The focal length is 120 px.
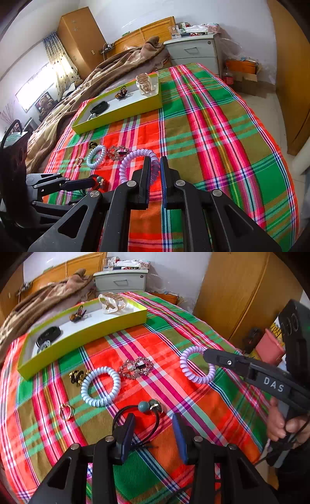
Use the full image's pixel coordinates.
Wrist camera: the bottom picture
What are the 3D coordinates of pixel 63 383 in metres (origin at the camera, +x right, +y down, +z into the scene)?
(-0.128, -0.003, 0.135)

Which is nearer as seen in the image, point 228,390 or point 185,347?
point 228,390

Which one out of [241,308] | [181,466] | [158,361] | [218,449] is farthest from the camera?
[241,308]

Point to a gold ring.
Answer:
(66, 412)

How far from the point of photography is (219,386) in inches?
6.58

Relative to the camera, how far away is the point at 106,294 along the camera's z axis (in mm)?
210

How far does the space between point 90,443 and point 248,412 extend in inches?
9.21

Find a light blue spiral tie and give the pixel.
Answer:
(100, 386)

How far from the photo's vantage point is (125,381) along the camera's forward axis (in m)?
0.152

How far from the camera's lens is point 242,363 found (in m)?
0.092

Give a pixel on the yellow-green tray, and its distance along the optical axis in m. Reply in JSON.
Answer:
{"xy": [87, 337], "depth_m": 0.170}

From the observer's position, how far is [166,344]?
20.0 cm

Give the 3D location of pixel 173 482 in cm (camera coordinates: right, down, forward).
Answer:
(2.1, 10.2, 9.5)

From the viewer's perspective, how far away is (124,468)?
97 mm

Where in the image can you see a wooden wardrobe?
(242,291)

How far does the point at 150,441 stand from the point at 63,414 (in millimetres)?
112

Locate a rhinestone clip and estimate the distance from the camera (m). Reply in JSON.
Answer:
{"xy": [136, 367], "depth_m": 0.165}

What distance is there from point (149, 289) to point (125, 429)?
123.2cm

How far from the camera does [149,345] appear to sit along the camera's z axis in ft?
0.633

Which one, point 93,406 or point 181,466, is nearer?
point 181,466

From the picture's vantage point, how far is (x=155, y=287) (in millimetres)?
873

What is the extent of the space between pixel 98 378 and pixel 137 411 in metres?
0.069
